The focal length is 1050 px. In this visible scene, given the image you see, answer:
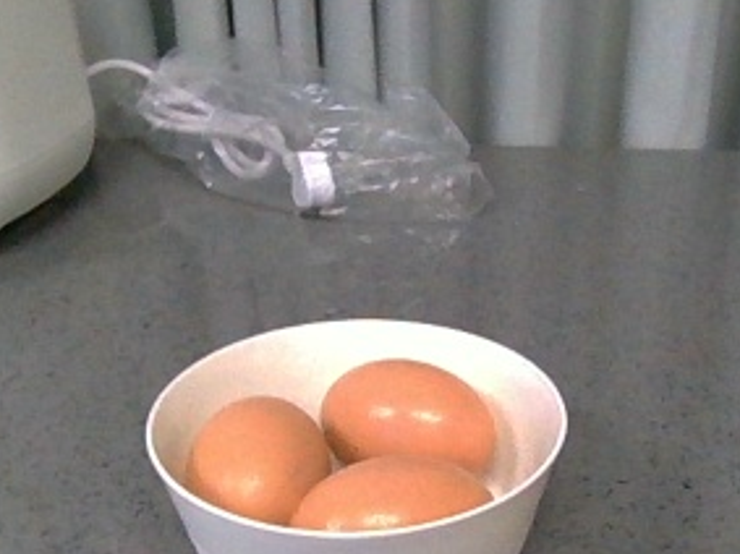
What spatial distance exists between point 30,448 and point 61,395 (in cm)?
3.9

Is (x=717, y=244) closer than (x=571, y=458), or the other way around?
(x=571, y=458)

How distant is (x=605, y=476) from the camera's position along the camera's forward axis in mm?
343

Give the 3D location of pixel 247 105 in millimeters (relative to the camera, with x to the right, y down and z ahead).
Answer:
(-71, -98, 634)

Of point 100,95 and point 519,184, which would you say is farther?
point 100,95

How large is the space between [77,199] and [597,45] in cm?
35.0

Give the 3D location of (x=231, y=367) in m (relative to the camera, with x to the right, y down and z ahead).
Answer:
(-0.043, 0.029, 0.329)

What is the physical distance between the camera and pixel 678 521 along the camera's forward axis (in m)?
0.318

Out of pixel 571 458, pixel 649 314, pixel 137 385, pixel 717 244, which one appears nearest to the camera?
pixel 571 458

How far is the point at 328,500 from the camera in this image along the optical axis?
0.266 m

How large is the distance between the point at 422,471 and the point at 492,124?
0.490 metres

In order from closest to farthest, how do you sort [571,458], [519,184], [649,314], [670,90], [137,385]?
[571,458] → [137,385] → [649,314] → [519,184] → [670,90]

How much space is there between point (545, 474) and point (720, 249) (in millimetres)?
311

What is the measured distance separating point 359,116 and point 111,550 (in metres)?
0.329

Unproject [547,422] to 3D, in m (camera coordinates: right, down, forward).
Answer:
(0.052, 0.042, 0.298)

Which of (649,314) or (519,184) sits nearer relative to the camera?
(649,314)

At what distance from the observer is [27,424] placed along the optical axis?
0.386 meters

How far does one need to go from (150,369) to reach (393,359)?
127 millimetres

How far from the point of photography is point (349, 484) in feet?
0.880

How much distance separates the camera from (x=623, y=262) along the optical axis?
52.4 cm

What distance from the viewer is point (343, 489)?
0.267 m

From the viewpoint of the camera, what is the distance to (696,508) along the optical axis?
0.323 meters

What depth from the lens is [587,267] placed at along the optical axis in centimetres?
51.8
